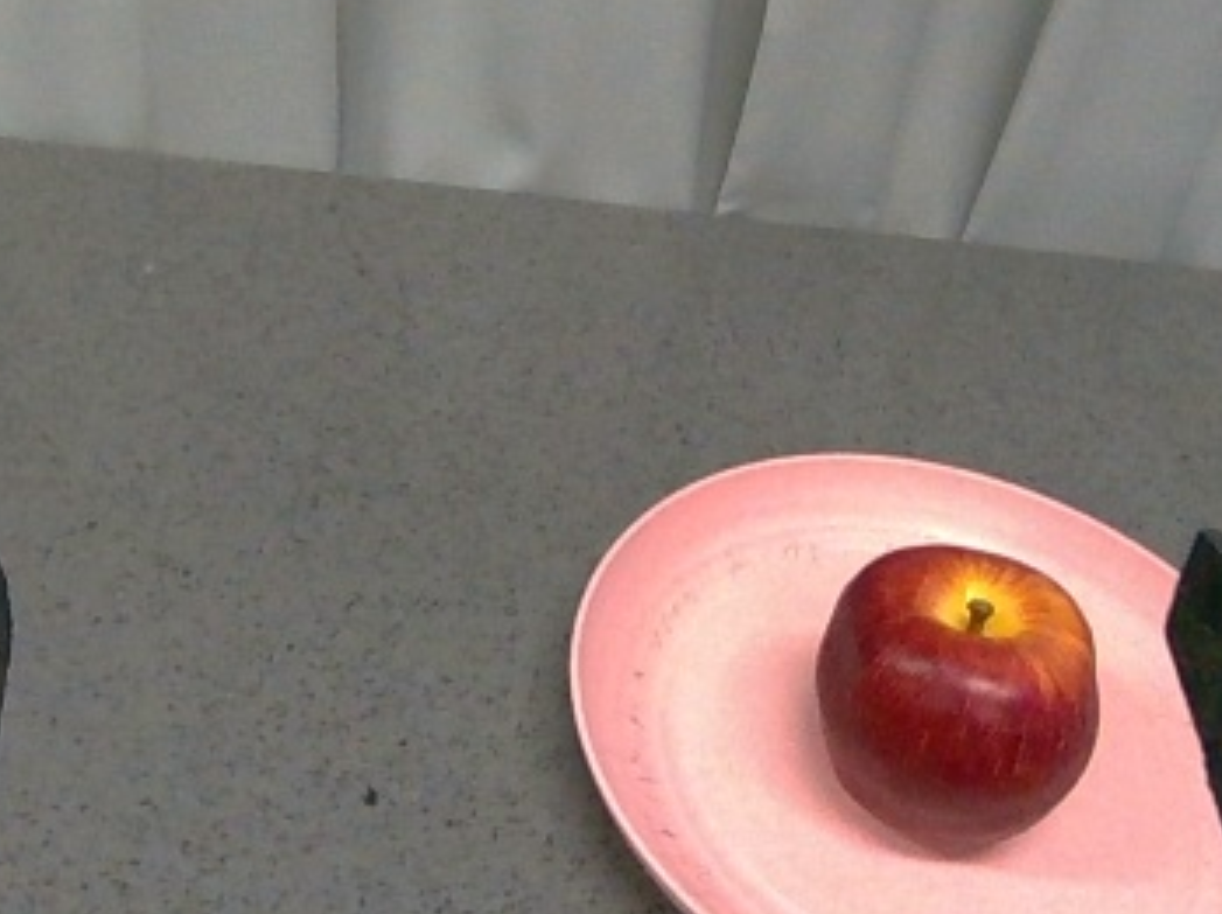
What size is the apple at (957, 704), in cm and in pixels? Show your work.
Real size ≈ 8.3 cm
Edge pixels: (957, 548), (957, 849)
Size in the image = 849 - 548 = 301 px
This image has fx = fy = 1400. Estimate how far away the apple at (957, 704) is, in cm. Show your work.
Depth = focal length · real size / size in the image = 1400 · 8.3 / 301 = 38.6 cm
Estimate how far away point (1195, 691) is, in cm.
9.6
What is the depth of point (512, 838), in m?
0.403
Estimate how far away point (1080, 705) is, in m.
0.368
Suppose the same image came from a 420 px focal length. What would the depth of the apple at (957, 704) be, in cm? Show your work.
Depth = focal length · real size / size in the image = 420 · 8.3 / 301 = 11.6 cm
